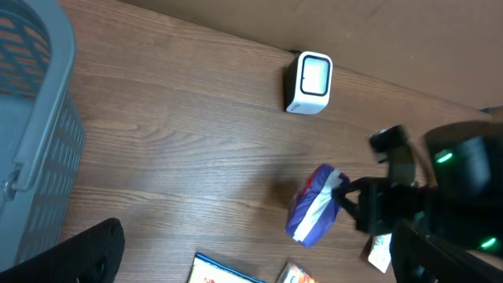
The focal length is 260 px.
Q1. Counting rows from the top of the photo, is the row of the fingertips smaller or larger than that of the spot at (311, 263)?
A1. smaller

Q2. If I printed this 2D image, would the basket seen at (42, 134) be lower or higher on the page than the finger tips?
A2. higher

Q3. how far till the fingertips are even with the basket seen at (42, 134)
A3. around 11.1 cm

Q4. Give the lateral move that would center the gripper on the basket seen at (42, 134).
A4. 16.6 cm left

